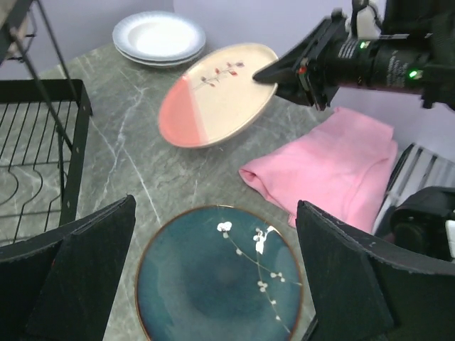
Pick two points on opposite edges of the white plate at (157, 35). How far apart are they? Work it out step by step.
Real span ≈ 20.8 cm
Edge pixels: (112, 36), (205, 36)
Span in pixels = 205 − 112 = 93 px
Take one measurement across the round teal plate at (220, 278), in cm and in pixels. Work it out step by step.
Real span ≈ 21.2 cm
Edge pixels: (137, 273), (299, 273)
Span in pixels = 299 − 137 = 162 px
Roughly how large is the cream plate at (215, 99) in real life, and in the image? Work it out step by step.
Real span ≈ 20.1 cm
Edge pixels: (164, 136), (276, 55)
Span in pixels = √((276 − 164)² + (136 − 55)²) = 138 px
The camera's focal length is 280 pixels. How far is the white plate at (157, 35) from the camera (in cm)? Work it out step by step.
Depth = focal length × real span / span in pixels = 280 × 20.8 / 93 = 62.6 cm
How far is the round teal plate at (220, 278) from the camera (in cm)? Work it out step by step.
Depth = focal length × real span / span in pixels = 280 × 21.2 / 162 = 36.6 cm
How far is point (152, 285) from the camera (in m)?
0.35
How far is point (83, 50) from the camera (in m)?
0.66
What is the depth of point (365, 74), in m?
0.30
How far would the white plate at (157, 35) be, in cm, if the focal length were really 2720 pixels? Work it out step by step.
Depth = focal length × real span / span in pixels = 2720 × 20.8 / 93 = 608.3 cm
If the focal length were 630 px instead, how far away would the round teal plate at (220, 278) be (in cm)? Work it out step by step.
Depth = focal length × real span / span in pixels = 630 × 21.2 / 162 = 82.4 cm
